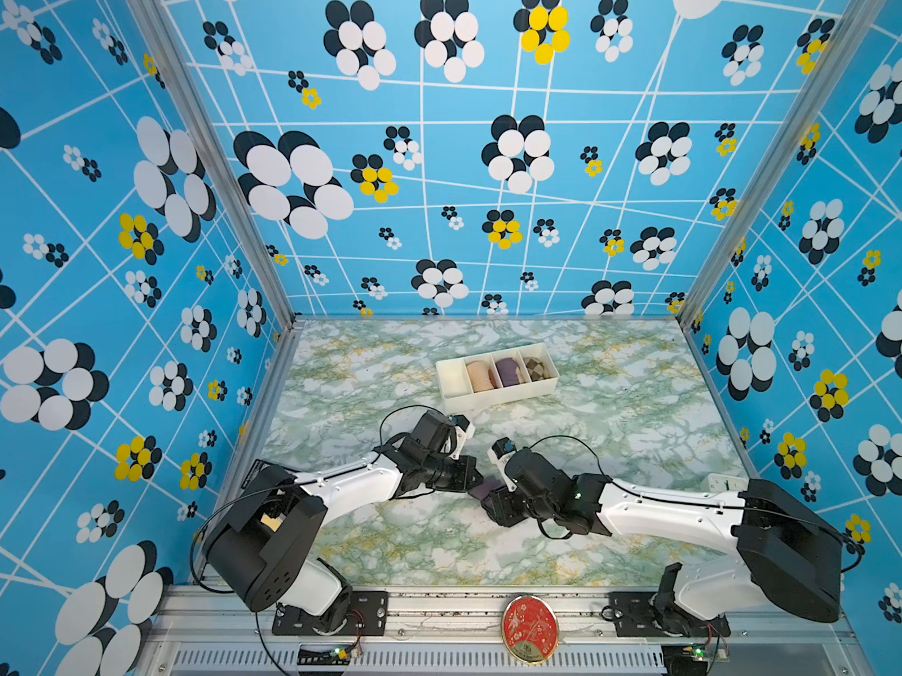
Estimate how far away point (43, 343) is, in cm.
54.2
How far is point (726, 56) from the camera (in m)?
0.765
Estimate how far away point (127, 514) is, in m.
0.684
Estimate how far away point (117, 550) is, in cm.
66.7
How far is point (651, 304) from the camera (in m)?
1.223
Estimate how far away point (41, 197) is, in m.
0.545
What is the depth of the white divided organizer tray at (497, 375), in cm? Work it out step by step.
Edges: (491, 350), (503, 400)
True size ~ 13.4 cm
Size in pixels = sqrt((503 - 491)**2 + (400 - 350)**2) = 51 px
Focal length ~ 410 px
Distance from the camera = focal length * true size / size in pixels = 410 * 13.4 / 51 = 107.7 cm
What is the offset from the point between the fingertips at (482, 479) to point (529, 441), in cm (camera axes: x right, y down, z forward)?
11.6, -5.5, 11.2
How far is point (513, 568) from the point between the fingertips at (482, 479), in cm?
17.7
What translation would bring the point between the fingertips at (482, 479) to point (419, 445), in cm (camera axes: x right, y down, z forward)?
-11.5, -10.3, -15.7
